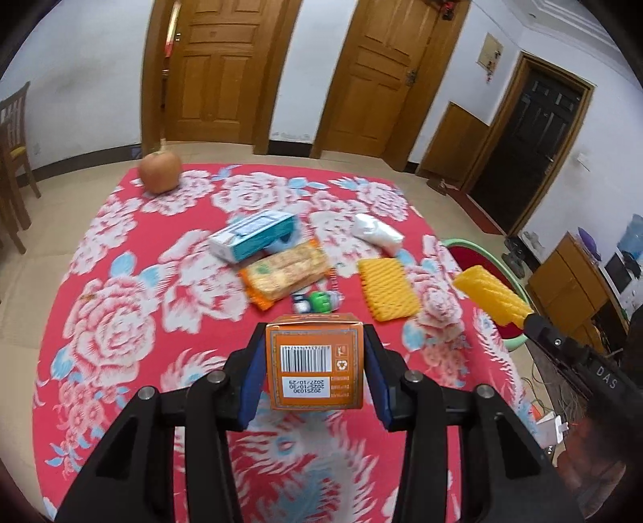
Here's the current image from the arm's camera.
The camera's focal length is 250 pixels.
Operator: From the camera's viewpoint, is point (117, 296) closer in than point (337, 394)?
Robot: No.
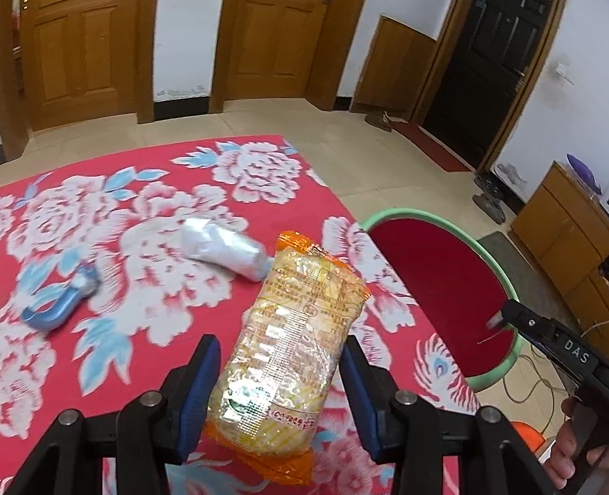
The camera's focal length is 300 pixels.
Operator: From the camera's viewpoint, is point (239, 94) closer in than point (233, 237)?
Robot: No.
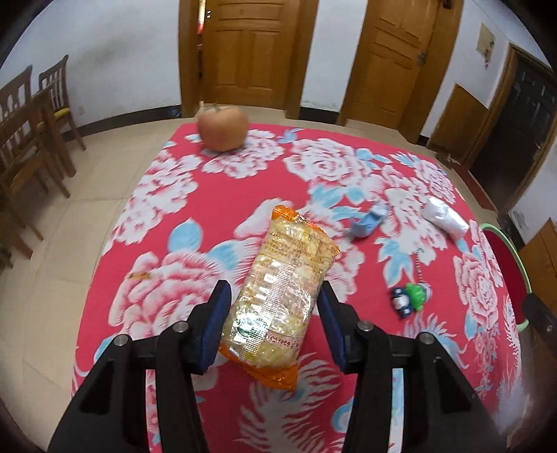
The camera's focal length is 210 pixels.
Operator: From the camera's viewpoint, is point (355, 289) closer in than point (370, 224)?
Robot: Yes.
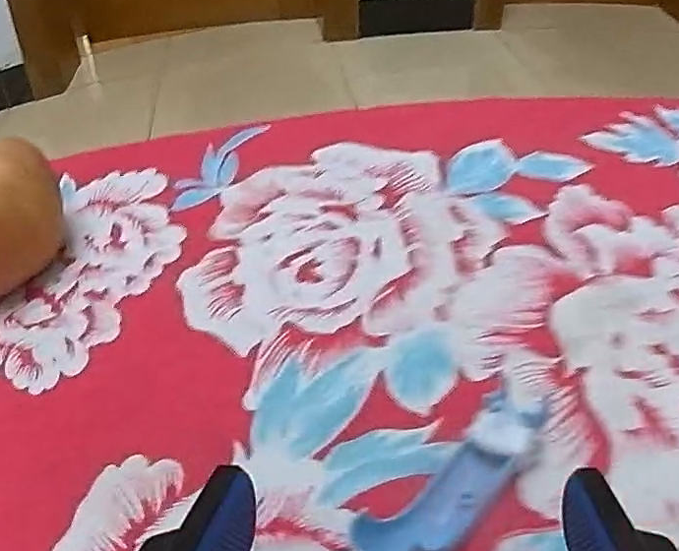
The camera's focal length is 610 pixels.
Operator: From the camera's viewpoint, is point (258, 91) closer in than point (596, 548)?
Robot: No.
